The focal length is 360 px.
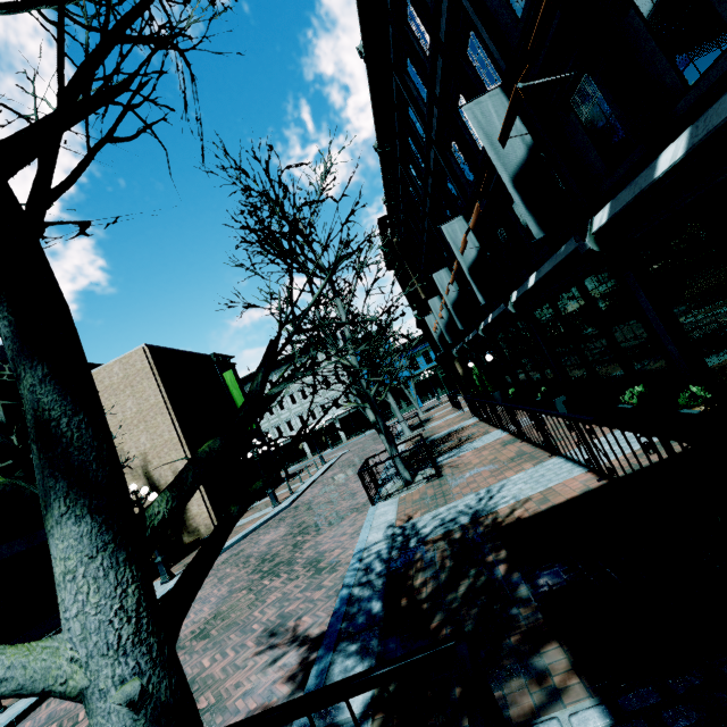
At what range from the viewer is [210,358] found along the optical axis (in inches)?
1145

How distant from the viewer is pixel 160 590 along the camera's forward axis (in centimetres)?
1215

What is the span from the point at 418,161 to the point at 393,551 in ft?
46.9

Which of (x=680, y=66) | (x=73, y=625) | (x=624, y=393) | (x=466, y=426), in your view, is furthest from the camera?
(x=466, y=426)

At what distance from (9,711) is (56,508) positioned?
1103 centimetres

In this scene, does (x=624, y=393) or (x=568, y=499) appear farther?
(x=624, y=393)

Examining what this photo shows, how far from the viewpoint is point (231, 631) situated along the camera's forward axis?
6758 mm

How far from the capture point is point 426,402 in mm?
45625

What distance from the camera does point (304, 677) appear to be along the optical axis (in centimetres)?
445

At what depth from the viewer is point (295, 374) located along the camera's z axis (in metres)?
2.38

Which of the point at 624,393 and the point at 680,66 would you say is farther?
the point at 624,393

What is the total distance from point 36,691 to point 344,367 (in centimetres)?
1056

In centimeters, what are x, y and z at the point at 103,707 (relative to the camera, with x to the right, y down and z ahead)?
(-88, 117, 124)

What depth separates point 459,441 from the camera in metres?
13.4

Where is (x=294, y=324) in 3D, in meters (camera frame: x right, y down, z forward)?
(-0.40, -0.23, 2.14)

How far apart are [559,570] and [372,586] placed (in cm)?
280

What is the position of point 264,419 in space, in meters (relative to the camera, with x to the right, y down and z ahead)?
(-13.07, 7.40, 47.81)

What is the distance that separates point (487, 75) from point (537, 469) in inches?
321

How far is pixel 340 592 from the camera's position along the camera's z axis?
5.86 m

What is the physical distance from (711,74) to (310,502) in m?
16.4

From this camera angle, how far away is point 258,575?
928 centimetres

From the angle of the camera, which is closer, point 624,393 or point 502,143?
point 502,143

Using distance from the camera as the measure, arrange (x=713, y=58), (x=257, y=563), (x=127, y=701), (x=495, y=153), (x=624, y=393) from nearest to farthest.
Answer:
(x=127, y=701) → (x=713, y=58) → (x=495, y=153) → (x=624, y=393) → (x=257, y=563)
